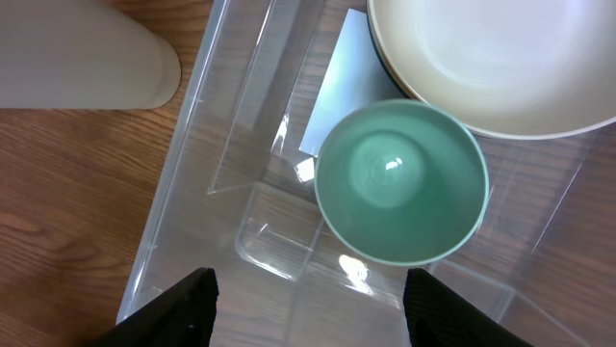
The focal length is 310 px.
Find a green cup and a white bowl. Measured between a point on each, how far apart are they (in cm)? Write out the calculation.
Green cup: pixel (400, 178), depth ≈ 19.0 cm
White bowl: pixel (505, 61), depth ≈ 21.1 cm
Offset across the image ≈ 11.2 cm
Depth offset = 21.1 − 19.0 = 2.1 cm
Straight-line distance = √(offset across the image² + depth offset²) = √(11.2² + 2.1²) = 11.4 cm
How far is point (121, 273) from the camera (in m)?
0.33
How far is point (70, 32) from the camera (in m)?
0.17
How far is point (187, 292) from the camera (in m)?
0.07
